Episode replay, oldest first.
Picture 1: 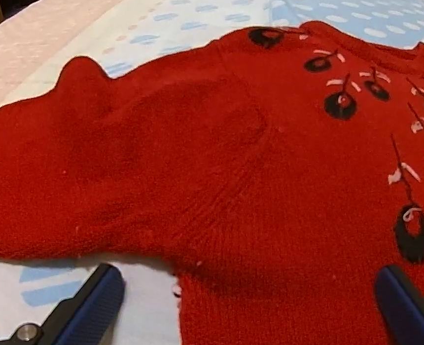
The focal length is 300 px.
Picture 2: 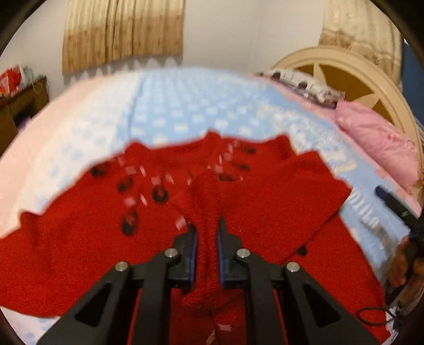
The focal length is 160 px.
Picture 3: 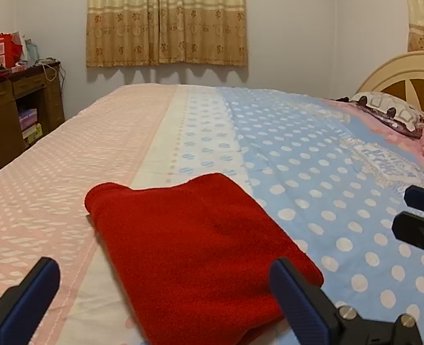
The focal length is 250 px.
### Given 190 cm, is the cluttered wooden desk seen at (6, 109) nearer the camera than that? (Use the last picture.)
Yes.

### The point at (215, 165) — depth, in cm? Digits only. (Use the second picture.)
24.0

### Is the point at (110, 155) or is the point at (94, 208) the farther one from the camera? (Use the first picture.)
point at (110, 155)

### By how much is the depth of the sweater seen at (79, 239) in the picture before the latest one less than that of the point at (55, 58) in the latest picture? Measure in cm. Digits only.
170.5

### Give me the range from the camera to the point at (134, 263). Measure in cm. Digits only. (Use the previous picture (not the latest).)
12.8

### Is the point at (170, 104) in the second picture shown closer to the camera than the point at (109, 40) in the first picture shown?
No.

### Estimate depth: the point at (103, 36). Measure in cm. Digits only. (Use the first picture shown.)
29.2

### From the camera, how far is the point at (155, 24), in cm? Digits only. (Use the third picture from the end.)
30.8

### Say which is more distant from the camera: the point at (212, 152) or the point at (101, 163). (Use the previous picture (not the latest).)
point at (212, 152)

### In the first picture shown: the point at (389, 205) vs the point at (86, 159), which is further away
point at (86, 159)

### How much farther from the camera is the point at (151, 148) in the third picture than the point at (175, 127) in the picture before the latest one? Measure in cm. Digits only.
24.5

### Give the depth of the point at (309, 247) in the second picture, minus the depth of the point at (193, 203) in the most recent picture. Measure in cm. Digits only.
-12.6

